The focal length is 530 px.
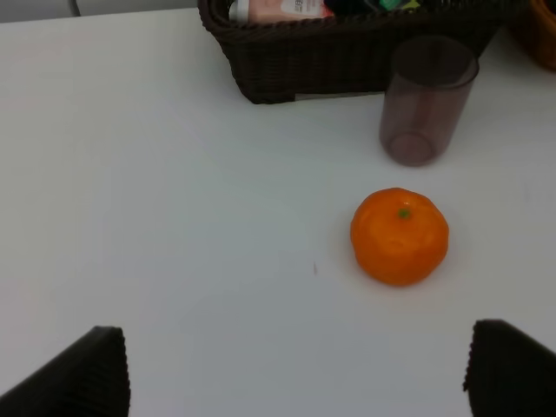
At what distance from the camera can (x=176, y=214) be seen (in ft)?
1.543

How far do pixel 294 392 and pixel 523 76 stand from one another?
41.6cm

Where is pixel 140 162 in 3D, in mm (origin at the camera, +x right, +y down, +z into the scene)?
(-130, -42, 507)

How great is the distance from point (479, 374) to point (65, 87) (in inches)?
21.82

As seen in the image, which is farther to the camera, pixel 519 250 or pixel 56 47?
pixel 56 47

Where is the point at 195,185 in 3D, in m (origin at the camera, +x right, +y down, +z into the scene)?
(-0.075, -0.019, 0.489)

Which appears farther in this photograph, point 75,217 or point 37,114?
point 37,114

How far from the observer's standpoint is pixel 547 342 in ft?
1.296

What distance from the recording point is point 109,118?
54.0 cm

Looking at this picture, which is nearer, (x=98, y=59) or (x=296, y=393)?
(x=296, y=393)

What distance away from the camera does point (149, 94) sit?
0.561 metres

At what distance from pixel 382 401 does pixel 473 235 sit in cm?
16.6

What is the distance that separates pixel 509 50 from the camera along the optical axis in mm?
594

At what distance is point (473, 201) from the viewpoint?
474 mm

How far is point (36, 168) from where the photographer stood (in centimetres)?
50.3

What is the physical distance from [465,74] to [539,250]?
0.158 metres

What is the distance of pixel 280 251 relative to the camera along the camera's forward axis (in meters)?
0.446

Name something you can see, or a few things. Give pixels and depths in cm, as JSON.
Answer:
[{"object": "orange", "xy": [400, 235], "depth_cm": 39.2}, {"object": "cup", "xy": [426, 99], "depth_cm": 42.9}, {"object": "dark basket", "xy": [347, 61], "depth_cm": 51.4}]
